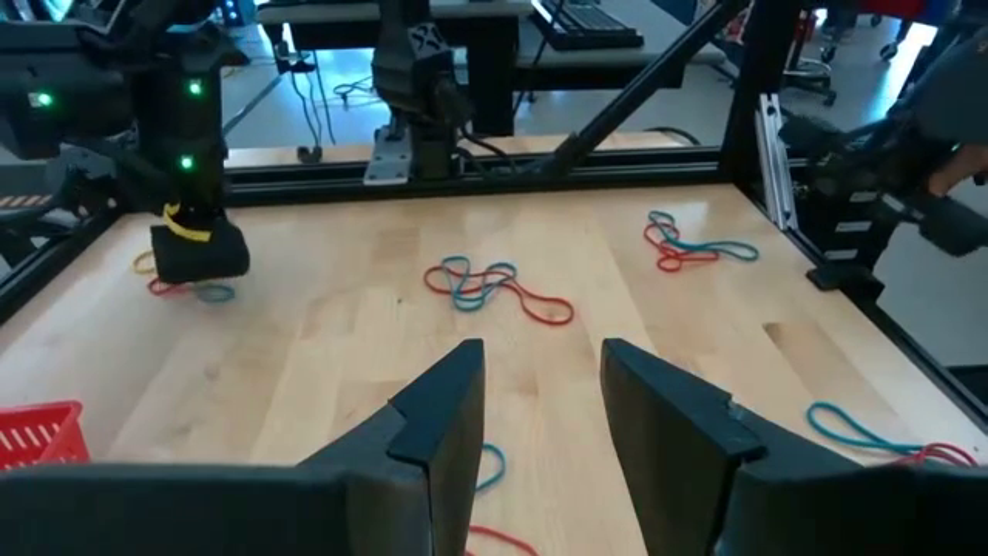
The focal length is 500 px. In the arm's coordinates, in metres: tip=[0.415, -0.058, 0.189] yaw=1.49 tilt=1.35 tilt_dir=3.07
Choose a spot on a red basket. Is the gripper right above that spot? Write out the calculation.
Red basket: pixel (39, 427)
Spot straight below the gripper: below the picture
Offset right in the picture ≈ -0.272 m
Offset up in the picture ≈ 0.108 m
Picture right, in the arm's axes = (cos(yaw), sin(yaw)) = (cos(1.49), sin(1.49)) = (0.081, 0.997)
Picture up, in the arm's axes = (-sin(yaw), cos(yaw)) = (-0.997, 0.081)
Move = offset right * picture right + offset up * picture up = -0.272 * (0.081, 0.997) + 0.108 * (-0.997, 0.081) = (-0.130, -0.262) m
Target = tip + move = (0.415, -0.058) + (-0.130, -0.262) = (0.285, -0.320) m
Length of the move = sqrt((-0.130)^2 + (-0.262)^2) = 0.292 m
Lined up (within 0.02 m)? 0.292 >= 0.02, so no
